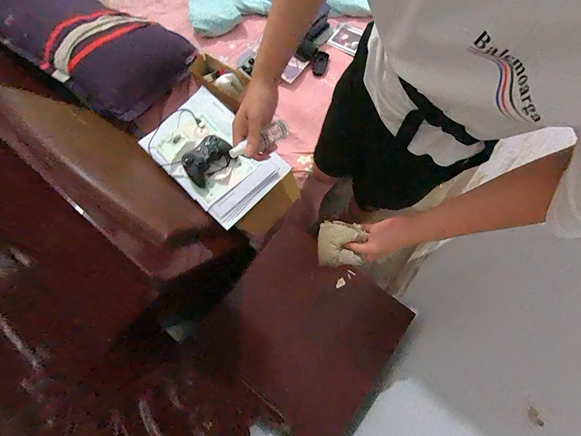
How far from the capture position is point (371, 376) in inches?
29.34

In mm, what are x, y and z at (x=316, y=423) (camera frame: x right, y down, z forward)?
(70, 552, 694)

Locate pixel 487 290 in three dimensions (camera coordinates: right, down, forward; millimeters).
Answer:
(505, 185, 662)

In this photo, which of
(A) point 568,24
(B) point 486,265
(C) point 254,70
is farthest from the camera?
(B) point 486,265

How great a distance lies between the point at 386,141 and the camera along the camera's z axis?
2.213 ft

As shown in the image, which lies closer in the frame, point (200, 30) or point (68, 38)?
point (68, 38)

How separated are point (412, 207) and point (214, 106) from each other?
25.99 inches

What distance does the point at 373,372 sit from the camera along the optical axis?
74.6 cm

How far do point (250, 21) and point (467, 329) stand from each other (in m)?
1.355

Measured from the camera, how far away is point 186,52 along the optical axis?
3.404ft

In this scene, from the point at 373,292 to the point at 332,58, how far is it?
0.927 meters

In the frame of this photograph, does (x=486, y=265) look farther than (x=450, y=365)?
Yes

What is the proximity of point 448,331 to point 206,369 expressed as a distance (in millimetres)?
661

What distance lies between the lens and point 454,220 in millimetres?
437

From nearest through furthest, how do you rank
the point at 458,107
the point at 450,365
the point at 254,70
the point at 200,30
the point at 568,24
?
the point at 568,24 < the point at 458,107 < the point at 254,70 < the point at 450,365 < the point at 200,30

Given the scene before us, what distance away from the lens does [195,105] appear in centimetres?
79.0

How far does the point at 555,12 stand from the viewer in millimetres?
171

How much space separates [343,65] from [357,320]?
3.222 feet

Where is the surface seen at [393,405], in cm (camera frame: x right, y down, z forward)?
(27.0, 49.2, 67.8)

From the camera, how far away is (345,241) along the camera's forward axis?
53.3 cm

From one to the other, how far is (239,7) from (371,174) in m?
0.942

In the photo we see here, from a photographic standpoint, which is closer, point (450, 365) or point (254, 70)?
point (254, 70)

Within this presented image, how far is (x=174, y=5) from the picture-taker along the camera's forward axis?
1.187 metres
